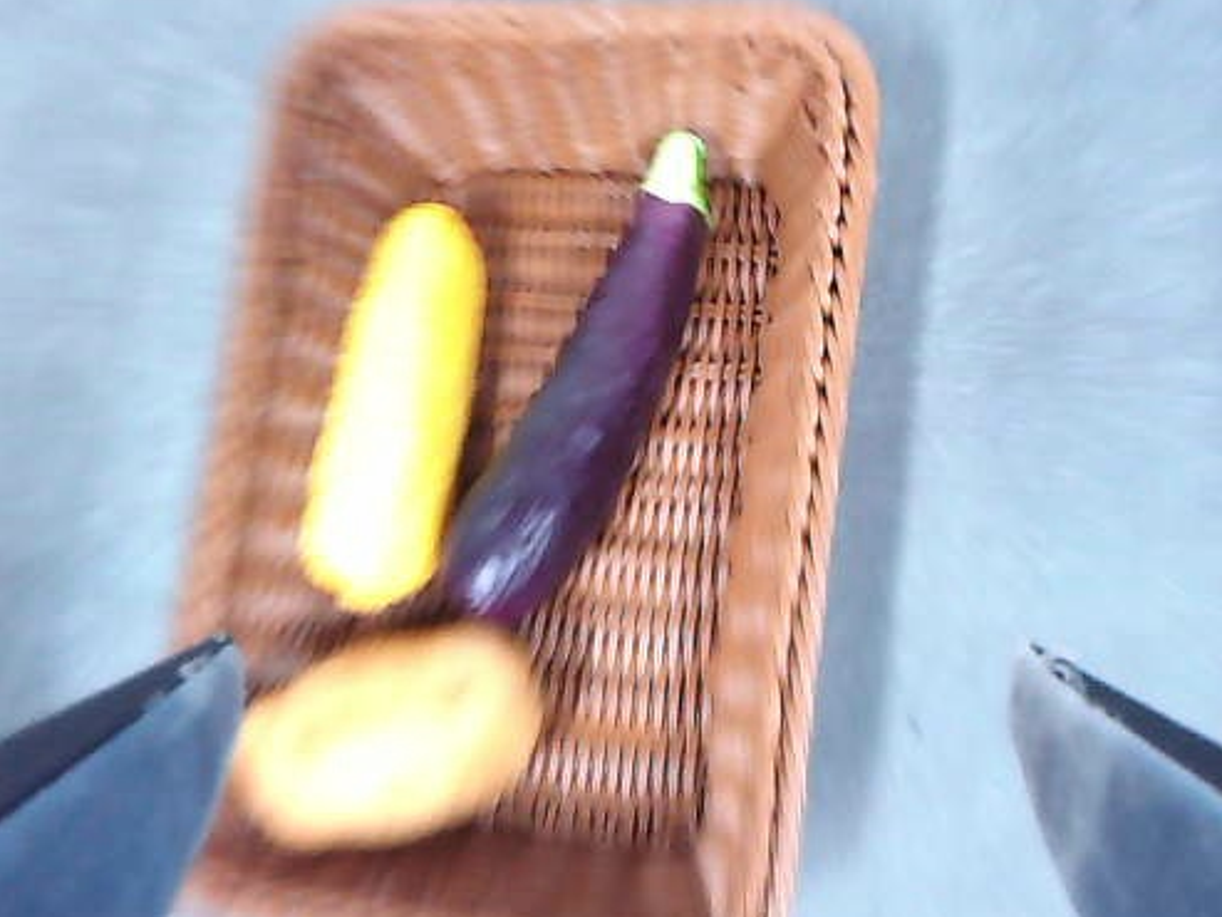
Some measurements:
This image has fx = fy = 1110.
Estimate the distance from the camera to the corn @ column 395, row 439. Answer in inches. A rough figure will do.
The corn @ column 395, row 439 appears at a camera distance of 14 inches.
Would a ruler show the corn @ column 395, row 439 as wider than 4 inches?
no
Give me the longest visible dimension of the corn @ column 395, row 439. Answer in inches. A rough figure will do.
At its longest, the corn @ column 395, row 439 measures roughly 5 inches.
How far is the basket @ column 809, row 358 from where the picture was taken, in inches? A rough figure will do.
The camera depth at the basket @ column 809, row 358 is 12 inches.
